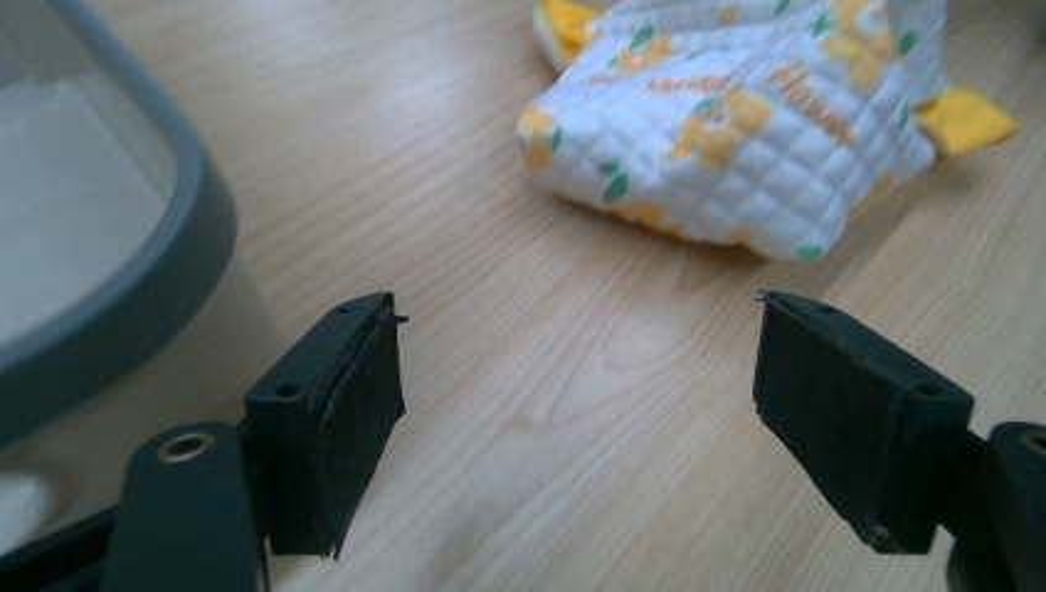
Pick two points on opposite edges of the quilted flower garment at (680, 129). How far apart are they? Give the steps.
Real size: about 14.4 cm
Opposite edges: (519, 129), (918, 129)
Size in pixels = 918 - 519 = 399 px
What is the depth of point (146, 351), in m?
0.087
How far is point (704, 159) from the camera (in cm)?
17.4
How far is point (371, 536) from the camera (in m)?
0.144
